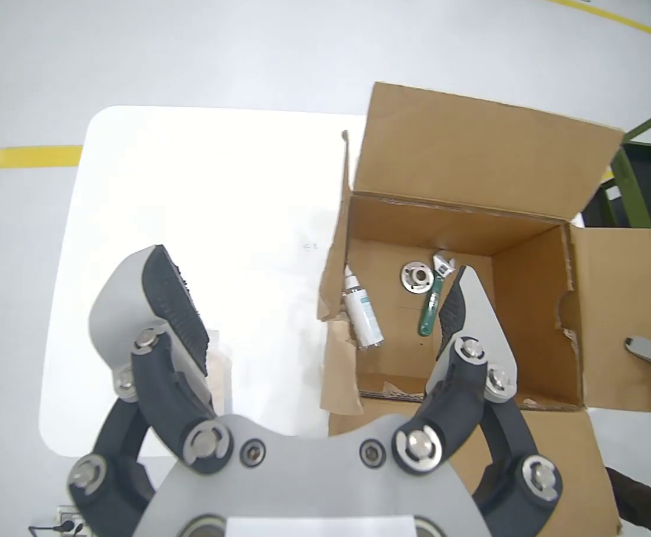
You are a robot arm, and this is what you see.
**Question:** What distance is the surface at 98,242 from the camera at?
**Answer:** 383 mm

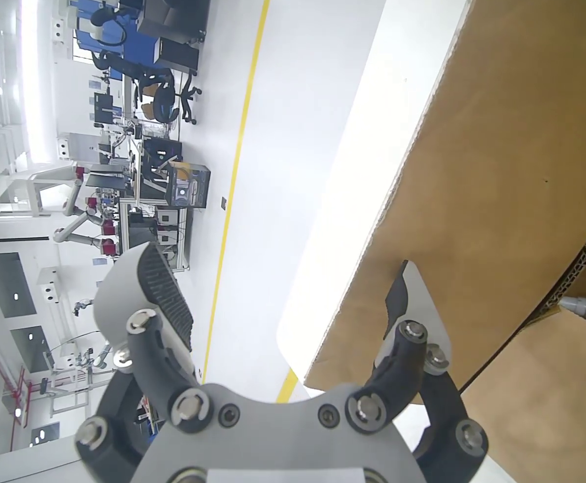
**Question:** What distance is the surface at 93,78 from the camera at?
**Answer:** 4566 mm

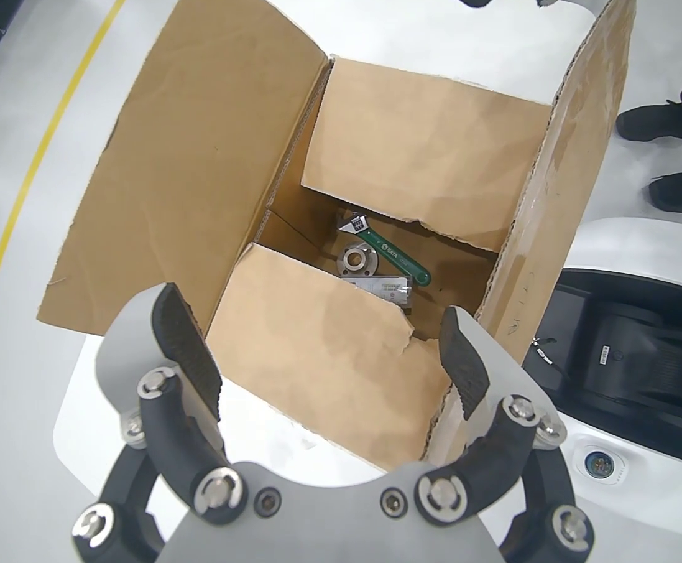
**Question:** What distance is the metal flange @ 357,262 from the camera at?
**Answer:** 396 mm

